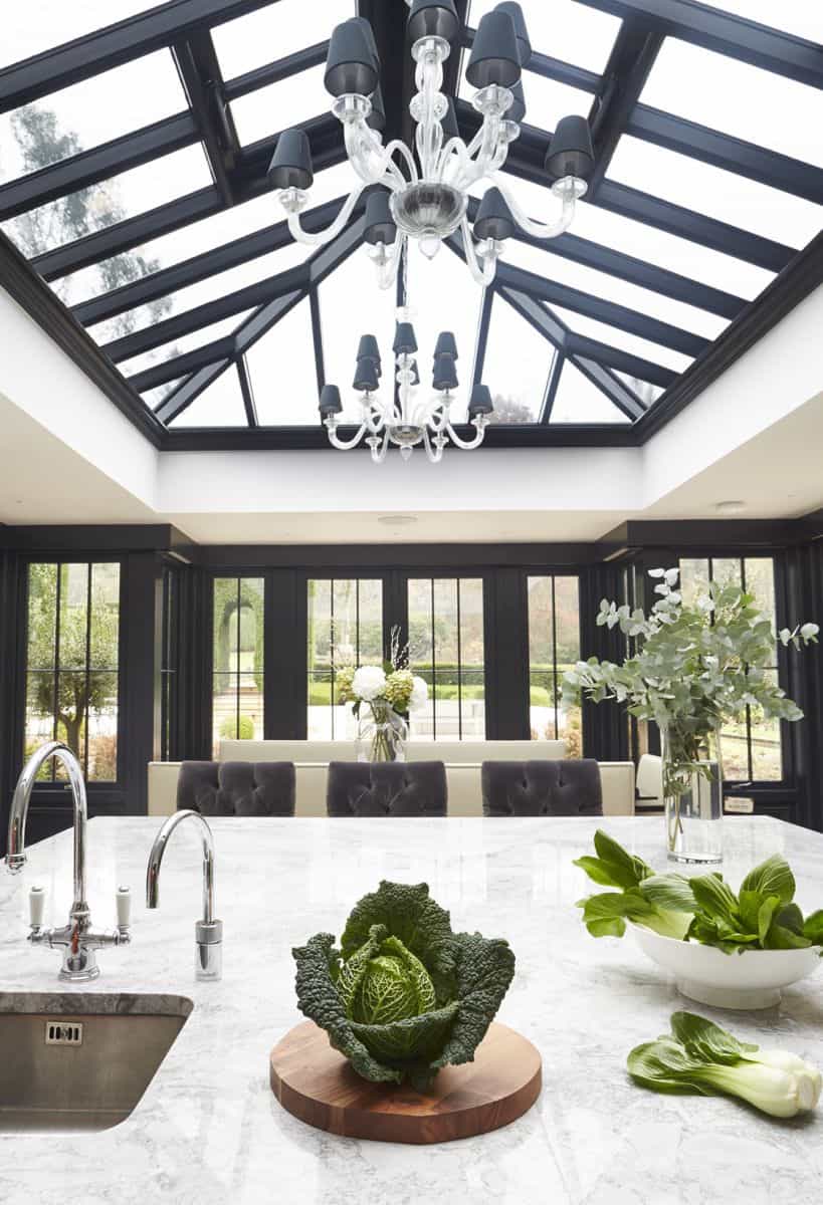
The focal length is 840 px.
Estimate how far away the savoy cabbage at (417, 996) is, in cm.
92.6
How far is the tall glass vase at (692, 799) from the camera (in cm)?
208.2
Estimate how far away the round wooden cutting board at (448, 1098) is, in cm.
88.6
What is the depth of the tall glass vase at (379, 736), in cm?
374.4
